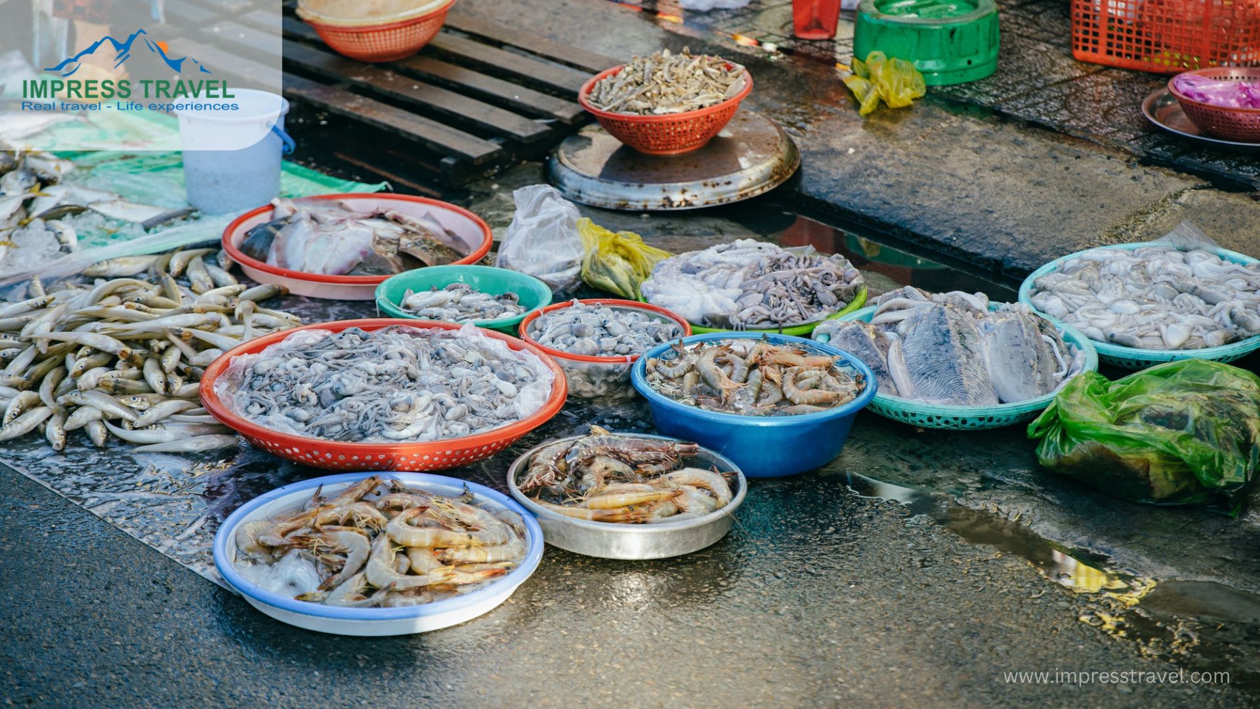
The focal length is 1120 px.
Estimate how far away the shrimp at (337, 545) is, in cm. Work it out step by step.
Edges: (332, 526), (332, 589)
Real size ≈ 19.4 cm
Size in pixels = 589 - 526 = 63 px
Depth = focal length · real size / size in pixels = 1120 · 19.4 / 63 = 344.9 cm
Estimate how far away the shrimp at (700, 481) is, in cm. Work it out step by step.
Edges: (668, 473), (730, 501)
Real size ≈ 23.1 cm
Size in pixels = √((730 - 668)² + (501 - 473)²) = 68 px
Depth = focal length · real size / size in pixels = 1120 · 23.1 / 68 = 380.5 cm
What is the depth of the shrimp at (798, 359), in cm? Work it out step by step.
Edges: (763, 357), (835, 358)
Real size ≈ 28.3 cm
Size in pixels = √((835 - 763)² + (358 - 357)²) = 72 px
Depth = focal length · real size / size in pixels = 1120 · 28.3 / 72 = 440.2 cm
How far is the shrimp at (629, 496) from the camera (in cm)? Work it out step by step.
Edges: (582, 504), (673, 489)
Real size ≈ 30.4 cm
Size in pixels = √((673 - 582)² + (504 - 489)²) = 92 px
Depth = focal length · real size / size in pixels = 1120 · 30.4 / 92 = 370.1 cm
